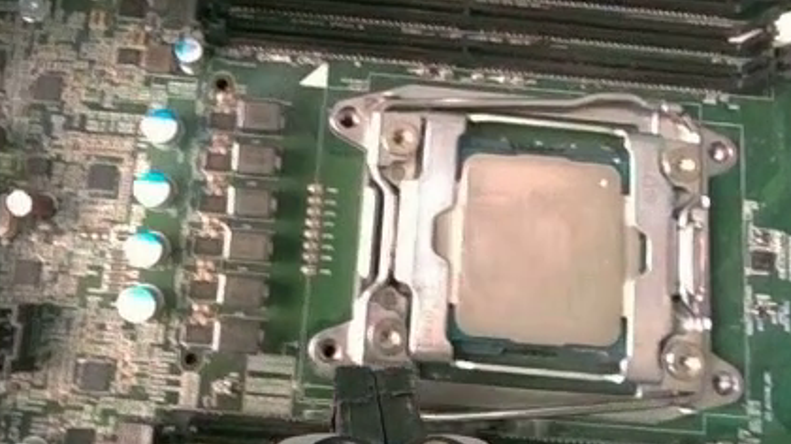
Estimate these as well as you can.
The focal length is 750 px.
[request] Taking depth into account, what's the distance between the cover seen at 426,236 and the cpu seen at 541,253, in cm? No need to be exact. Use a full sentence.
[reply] The 3D distance between the cover seen at 426,236 and the cpu seen at 541,253 comes to 3 centimetres.
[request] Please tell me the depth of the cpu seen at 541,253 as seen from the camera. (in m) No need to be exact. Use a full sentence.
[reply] Measured from the camera, the cpu seen at 541,253 is 0.17 metres away.
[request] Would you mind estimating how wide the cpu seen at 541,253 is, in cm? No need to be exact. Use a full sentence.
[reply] A gripper closing on the cpu seen at 541,253 needs an opening of about 4 centimetres.
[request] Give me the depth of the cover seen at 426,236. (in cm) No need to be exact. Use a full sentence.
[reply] The estimated depth of the cover seen at 426,236 from the camera is 17 centimetres.
